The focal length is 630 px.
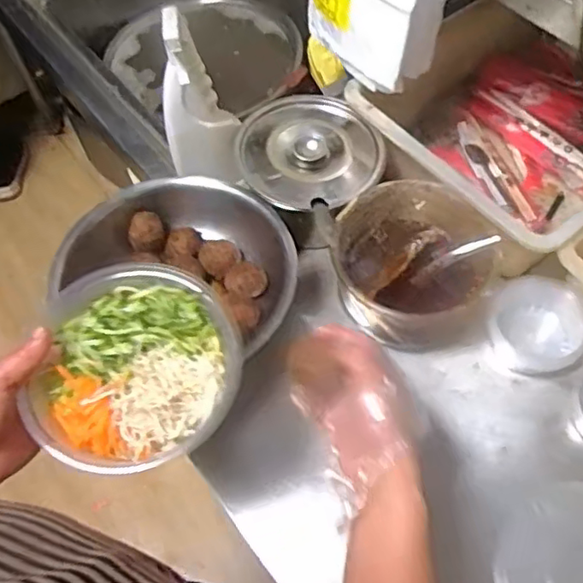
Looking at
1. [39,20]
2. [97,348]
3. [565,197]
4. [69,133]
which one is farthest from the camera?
[69,133]

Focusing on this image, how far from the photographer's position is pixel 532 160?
32.63 inches

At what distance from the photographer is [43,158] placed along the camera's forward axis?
6.227 feet

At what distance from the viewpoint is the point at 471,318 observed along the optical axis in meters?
0.648

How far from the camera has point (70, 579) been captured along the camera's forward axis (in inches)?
12.74

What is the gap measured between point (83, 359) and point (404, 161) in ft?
1.410

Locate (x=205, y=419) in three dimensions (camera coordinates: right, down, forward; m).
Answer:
(-0.064, 0.096, 0.474)

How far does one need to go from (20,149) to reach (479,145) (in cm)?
149.6

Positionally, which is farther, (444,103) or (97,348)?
(444,103)

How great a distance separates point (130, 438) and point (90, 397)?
0.145 ft

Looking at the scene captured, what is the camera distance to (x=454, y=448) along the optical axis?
0.677 m

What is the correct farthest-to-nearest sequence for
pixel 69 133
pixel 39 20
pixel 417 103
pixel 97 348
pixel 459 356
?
pixel 69 133
pixel 39 20
pixel 417 103
pixel 459 356
pixel 97 348

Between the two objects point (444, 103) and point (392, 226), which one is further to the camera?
point (444, 103)

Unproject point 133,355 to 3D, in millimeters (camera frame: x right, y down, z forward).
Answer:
(-121, 49, 486)

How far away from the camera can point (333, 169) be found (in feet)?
2.406

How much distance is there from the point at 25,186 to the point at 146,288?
60.42 inches

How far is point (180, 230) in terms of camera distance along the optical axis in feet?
2.470

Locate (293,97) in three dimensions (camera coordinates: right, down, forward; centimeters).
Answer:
(0.3, -24.3, 78.0)

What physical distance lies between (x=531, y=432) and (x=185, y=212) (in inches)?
18.36

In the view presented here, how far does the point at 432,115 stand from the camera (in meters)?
0.875

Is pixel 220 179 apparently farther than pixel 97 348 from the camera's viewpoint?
Yes

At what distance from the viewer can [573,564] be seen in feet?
1.994

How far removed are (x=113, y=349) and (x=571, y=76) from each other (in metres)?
0.721
